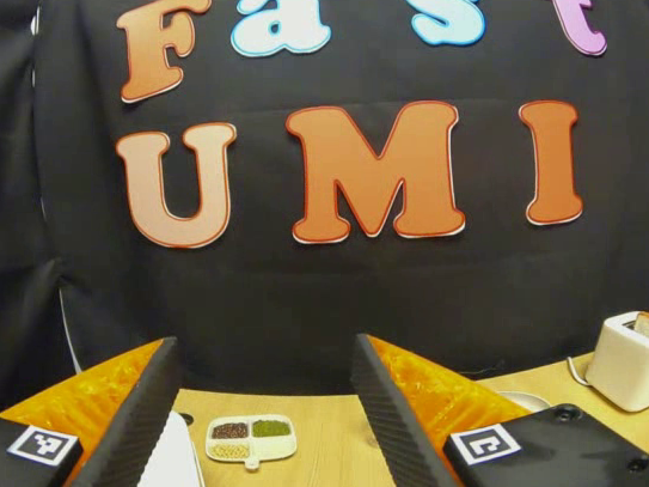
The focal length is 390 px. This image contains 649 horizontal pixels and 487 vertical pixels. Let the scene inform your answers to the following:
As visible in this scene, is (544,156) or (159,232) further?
(159,232)

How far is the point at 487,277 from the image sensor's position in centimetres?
76.6

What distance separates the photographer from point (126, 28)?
82.4cm

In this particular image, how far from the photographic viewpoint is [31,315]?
82.6 centimetres

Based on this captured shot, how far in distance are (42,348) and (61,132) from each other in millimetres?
742

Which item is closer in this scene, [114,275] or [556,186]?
[556,186]

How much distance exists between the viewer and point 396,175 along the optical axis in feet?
2.53

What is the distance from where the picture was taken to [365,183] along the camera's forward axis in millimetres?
784

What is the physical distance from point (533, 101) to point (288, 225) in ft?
2.08

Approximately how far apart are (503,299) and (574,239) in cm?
21.2

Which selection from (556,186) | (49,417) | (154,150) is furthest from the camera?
(154,150)

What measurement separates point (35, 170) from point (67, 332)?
583 millimetres

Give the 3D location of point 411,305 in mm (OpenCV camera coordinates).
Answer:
(191, 156, 811)

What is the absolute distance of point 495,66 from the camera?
0.70 m

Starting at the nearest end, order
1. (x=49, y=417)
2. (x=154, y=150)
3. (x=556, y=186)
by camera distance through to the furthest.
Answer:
(x=49, y=417) → (x=556, y=186) → (x=154, y=150)

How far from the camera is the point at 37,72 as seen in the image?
0.82 metres

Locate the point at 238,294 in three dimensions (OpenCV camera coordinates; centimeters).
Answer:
(-19.8, 14.1, 87.9)

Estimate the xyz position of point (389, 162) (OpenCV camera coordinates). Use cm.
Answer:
(13.7, -18.7, 77.0)

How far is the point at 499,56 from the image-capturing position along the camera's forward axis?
0.69m

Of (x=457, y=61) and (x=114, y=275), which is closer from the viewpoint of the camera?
(x=457, y=61)

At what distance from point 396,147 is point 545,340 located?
0.60 meters

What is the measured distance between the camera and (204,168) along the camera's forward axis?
84.2 centimetres

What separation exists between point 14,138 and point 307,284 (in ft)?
3.03
